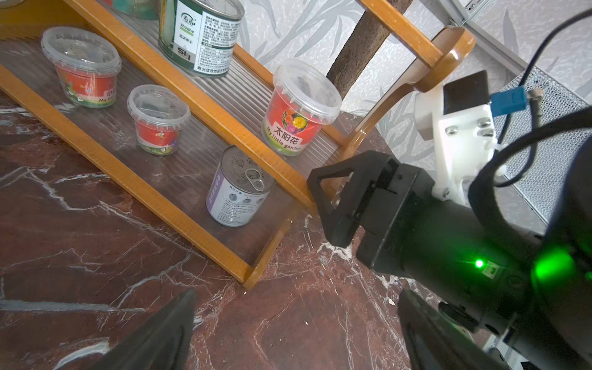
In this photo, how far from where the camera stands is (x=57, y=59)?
238 mm

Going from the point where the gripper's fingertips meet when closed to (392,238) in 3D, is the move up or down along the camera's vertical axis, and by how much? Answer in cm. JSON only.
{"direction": "up", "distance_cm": 1.9}

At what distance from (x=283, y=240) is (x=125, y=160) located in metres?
0.253

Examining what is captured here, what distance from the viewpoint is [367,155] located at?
0.486 ft

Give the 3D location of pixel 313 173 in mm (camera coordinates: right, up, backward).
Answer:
(18, 10, -200)

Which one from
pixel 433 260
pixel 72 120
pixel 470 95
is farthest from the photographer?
pixel 72 120

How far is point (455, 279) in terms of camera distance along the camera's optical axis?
4.46 inches

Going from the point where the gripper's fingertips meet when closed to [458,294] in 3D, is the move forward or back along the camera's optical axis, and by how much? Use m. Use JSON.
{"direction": "forward", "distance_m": 0.017}

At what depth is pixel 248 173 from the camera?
25.3 centimetres

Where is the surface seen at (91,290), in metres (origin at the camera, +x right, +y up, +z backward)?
(-0.202, -0.099, -0.206)

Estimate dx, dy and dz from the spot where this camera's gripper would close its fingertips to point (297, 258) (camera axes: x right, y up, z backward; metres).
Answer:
(0.004, -0.064, -0.246)

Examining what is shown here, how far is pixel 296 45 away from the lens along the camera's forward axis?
1.845ft

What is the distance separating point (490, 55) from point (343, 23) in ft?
1.503

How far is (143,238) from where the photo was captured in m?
0.250

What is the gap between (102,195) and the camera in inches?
9.95

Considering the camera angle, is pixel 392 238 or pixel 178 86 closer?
pixel 392 238

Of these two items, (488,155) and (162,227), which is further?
(162,227)

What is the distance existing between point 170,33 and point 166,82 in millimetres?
46

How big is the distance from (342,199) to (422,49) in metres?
0.127

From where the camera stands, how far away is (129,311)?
0.211m

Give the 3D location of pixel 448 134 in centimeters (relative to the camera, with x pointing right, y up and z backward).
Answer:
(11.2, 3.3, -15.0)

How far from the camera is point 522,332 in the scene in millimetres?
95

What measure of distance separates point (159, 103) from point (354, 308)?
0.410 m

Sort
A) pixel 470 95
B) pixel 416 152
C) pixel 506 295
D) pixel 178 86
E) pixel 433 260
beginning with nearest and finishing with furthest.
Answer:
pixel 506 295 → pixel 433 260 → pixel 470 95 → pixel 178 86 → pixel 416 152

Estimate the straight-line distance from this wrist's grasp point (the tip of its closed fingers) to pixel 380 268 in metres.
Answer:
0.064

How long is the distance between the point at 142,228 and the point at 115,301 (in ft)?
0.246
